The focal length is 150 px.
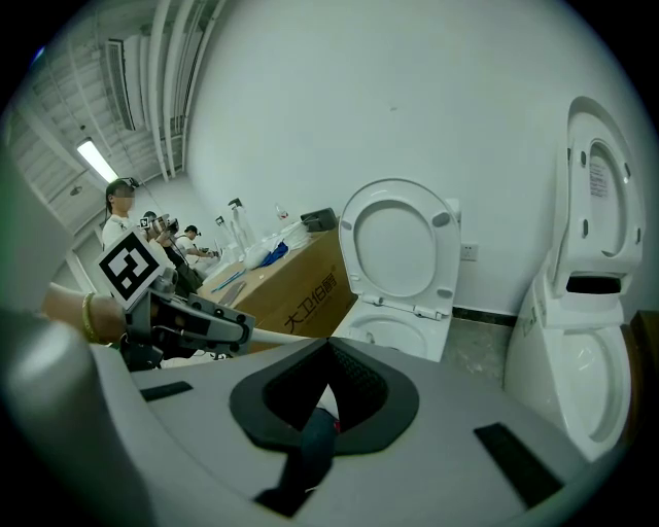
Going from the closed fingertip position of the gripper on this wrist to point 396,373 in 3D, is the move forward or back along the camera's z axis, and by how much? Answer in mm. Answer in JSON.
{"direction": "back", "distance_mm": 45}

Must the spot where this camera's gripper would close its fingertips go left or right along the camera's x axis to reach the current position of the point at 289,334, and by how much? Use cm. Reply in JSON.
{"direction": "left", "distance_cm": 15.4}

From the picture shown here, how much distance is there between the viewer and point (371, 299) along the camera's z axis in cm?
56.7

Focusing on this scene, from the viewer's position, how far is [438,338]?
380 mm

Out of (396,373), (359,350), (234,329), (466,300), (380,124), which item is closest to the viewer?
(396,373)

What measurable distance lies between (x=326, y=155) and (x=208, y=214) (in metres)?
3.413

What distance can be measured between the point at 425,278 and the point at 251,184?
56.02 inches

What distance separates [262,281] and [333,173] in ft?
1.960

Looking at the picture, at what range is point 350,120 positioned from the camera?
50.3cm

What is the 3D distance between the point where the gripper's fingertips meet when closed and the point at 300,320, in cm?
59.3

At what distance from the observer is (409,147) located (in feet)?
1.479

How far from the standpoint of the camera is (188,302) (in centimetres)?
15.6

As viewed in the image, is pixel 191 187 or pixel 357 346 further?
pixel 191 187

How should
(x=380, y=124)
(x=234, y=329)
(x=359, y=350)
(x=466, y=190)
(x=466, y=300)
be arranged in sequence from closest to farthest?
(x=359, y=350)
(x=234, y=329)
(x=466, y=190)
(x=380, y=124)
(x=466, y=300)

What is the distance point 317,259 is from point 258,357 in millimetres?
631

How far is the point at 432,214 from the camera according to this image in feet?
0.980

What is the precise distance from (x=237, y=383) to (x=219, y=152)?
2.022m

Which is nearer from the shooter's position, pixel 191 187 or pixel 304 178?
pixel 304 178

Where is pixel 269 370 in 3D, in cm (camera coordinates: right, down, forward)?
(-2.9, 5.2, 6.5)

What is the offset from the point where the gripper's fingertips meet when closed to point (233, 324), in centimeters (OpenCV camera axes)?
(-11.4, 2.6, 6.7)

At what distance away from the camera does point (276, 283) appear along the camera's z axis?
55.9 cm

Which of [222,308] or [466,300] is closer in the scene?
[222,308]

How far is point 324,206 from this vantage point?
0.852 metres

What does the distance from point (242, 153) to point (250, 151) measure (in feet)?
0.474

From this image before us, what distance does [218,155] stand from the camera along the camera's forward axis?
4.198 ft

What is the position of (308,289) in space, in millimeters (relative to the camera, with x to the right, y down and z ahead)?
(-88, 118, 678)

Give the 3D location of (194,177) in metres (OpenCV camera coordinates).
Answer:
(-2.656, -1.698, 2.280)
